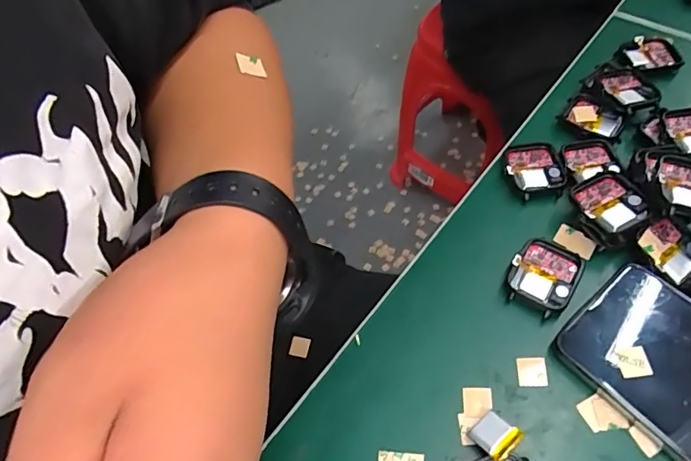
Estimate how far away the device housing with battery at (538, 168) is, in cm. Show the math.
Edge pixels: (504, 172), (565, 173)
Actual span ≈ 4.3 cm
Span in pixels = √((565 − 504)² + (173 − 172)²) = 61 px
Focal length ≈ 500 px
Depth = focal length × actual span ÷ span in pixels = 500 × 4.3 ÷ 61 = 35.2 cm
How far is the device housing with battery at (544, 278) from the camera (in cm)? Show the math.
Edge pixels: (575, 254), (542, 319)
Actual span ≈ 4.4 cm
Span in pixels = √((575 − 542)² + (319 − 254)²) = 73 px
Depth = focal length × actual span ÷ span in pixels = 500 × 4.4 ÷ 73 = 30.1 cm
